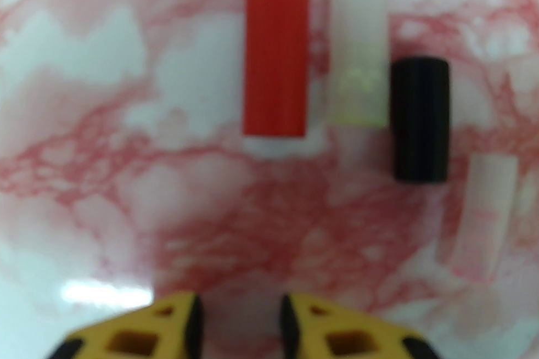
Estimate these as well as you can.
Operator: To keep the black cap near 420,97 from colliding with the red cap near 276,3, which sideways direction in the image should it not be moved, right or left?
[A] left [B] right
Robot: [A] left
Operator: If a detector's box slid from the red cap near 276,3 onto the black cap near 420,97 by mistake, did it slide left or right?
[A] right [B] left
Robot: [A] right
